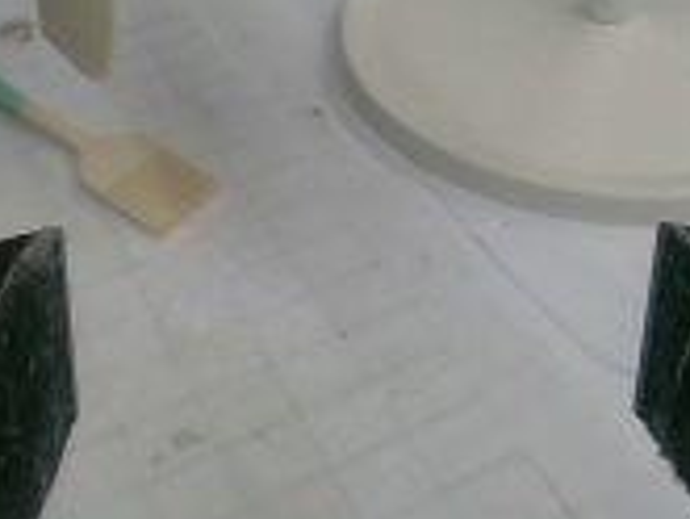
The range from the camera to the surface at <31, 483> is 0.092 m.
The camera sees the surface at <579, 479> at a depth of 0.239 m.
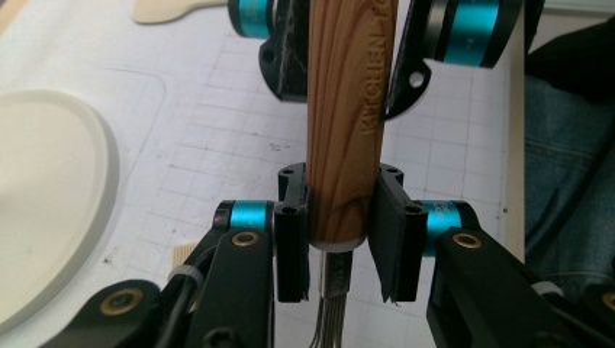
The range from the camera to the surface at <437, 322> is 0.072 m.
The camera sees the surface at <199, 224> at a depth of 0.224 m.
